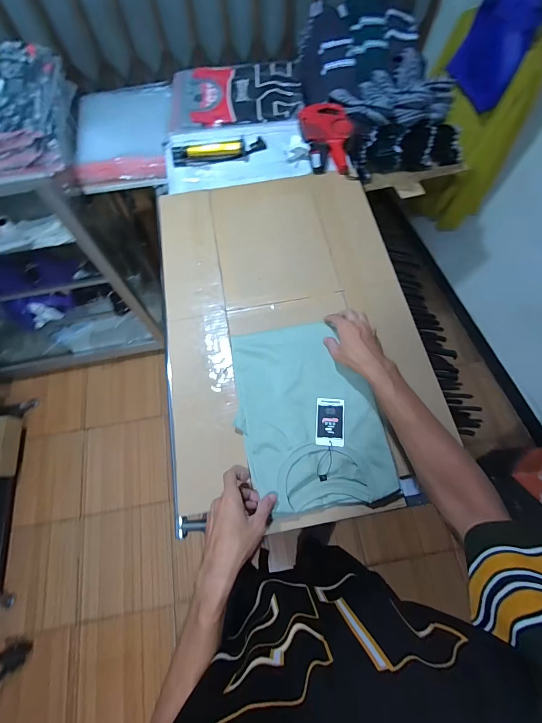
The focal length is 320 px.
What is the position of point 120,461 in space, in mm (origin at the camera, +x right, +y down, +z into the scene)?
(-720, 479, 1532)

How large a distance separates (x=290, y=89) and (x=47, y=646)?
2166 millimetres

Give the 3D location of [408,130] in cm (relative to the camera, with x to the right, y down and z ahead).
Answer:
(38.7, -65.0, 89.8)

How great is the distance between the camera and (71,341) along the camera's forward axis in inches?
61.86

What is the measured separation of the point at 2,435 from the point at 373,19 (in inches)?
80.56

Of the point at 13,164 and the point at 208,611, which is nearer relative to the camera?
the point at 208,611

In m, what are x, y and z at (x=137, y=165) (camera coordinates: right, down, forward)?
(-0.385, -0.567, 0.924)

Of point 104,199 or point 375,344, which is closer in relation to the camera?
point 375,344

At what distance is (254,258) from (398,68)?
2.406 feet

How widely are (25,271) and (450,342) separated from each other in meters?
2.08

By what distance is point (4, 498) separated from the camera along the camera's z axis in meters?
1.38

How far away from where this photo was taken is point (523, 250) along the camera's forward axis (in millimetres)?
1705

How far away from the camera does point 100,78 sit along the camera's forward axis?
5.121 feet

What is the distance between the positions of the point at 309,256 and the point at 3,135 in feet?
2.37

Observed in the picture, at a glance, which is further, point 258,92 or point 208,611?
point 258,92

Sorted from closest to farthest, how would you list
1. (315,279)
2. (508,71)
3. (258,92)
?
(315,279) < (258,92) < (508,71)

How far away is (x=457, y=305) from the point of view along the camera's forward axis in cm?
171.8

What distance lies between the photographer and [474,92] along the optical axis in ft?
3.70

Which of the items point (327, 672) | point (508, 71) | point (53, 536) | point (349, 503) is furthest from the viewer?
point (53, 536)

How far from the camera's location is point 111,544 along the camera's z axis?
1389 millimetres

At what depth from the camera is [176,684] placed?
1.211ft

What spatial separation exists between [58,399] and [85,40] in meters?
1.68

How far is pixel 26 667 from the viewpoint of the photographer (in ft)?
4.04
